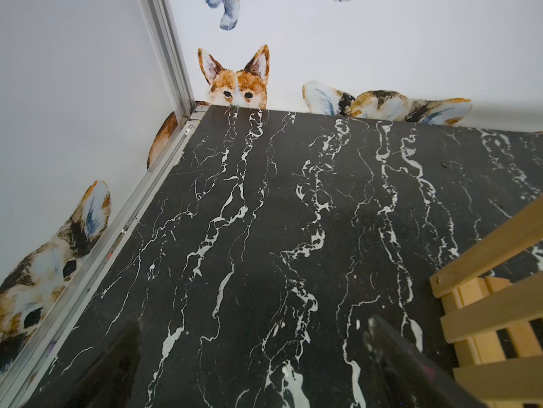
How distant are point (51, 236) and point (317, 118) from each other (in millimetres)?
446

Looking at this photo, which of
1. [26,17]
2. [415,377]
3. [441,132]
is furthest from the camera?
[441,132]

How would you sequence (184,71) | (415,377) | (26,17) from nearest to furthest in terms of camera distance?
(415,377) < (26,17) < (184,71)

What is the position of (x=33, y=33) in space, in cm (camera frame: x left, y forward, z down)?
(24.7, 21.2, -16.6)

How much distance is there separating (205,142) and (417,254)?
1.153 feet

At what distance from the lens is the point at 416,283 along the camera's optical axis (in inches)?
10.26

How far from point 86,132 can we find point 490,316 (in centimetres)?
46.2

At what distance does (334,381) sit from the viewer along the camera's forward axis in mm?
209

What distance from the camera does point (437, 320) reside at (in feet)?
0.787

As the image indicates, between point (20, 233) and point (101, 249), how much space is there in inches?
4.14

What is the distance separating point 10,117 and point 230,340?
0.991 feet

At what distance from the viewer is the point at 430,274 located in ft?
0.875

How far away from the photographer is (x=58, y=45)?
23.7 cm

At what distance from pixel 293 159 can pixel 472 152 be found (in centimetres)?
28.1

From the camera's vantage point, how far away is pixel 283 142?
0.401 metres

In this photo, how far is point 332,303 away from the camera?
24.7 centimetres

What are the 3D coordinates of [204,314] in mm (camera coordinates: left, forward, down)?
(72, 238, 109)

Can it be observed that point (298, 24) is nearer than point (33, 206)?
No

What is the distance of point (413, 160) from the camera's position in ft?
1.218

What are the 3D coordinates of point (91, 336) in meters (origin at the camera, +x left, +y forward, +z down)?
(0.187, 0.224, 0.129)

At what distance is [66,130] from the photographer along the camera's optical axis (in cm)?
26.0

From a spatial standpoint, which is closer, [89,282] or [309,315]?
[309,315]
